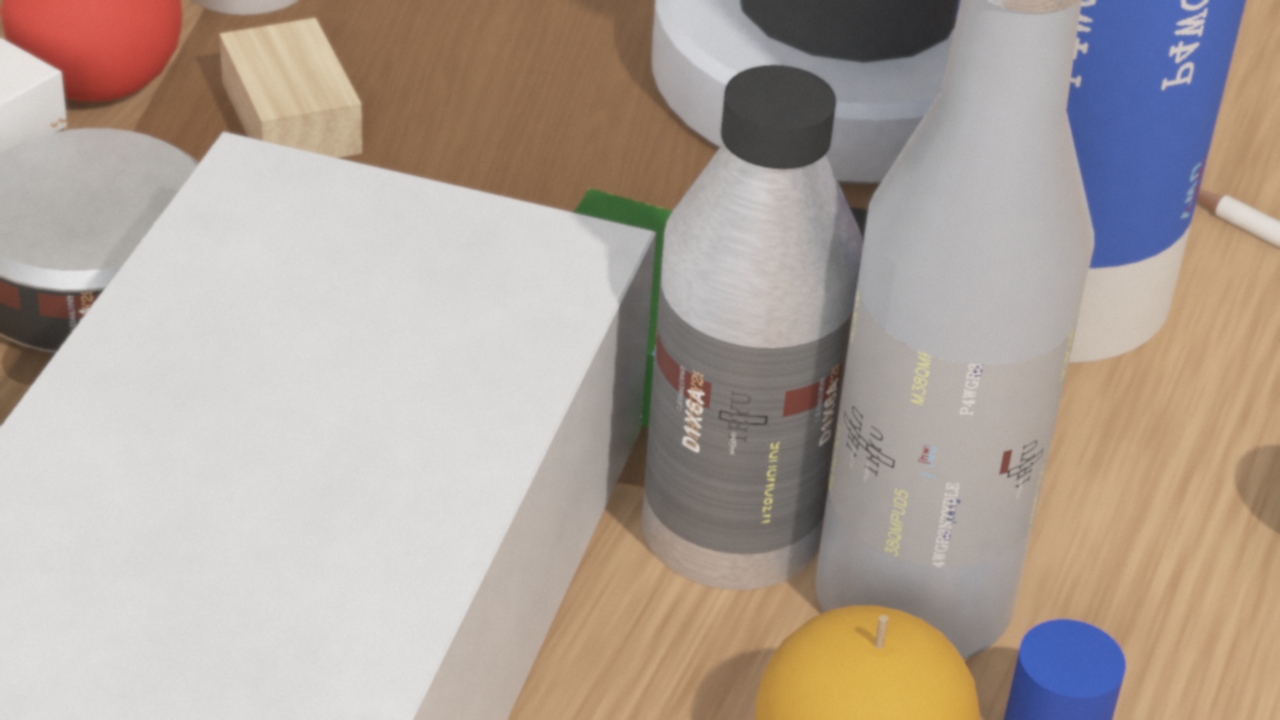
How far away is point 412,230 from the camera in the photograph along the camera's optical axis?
0.755m

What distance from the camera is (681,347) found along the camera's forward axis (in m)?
0.715

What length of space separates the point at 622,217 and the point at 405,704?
270 mm

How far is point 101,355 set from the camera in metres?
0.704

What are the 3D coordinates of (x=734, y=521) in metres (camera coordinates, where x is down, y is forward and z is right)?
(0.047, 0.745, 0.027)

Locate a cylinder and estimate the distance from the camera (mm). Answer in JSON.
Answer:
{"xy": [1066, 673], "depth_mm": 705}

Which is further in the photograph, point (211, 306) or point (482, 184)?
point (482, 184)

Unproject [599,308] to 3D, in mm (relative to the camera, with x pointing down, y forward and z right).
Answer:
(-15, 732, -12)

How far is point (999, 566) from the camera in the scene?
28.60 inches

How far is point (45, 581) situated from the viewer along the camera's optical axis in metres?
0.638

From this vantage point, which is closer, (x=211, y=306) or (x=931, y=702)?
(x=931, y=702)

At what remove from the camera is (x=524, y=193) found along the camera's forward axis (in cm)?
90.6

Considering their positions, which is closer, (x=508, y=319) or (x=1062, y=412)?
(x=508, y=319)

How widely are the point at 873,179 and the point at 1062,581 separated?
0.650ft

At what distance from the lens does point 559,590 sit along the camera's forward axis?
74.7 centimetres

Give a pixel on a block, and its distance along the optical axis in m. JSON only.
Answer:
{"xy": [291, 88], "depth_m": 0.909}

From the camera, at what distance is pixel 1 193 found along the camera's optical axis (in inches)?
32.74

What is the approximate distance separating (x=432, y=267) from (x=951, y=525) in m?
0.167

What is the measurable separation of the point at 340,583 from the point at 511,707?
9.5 cm
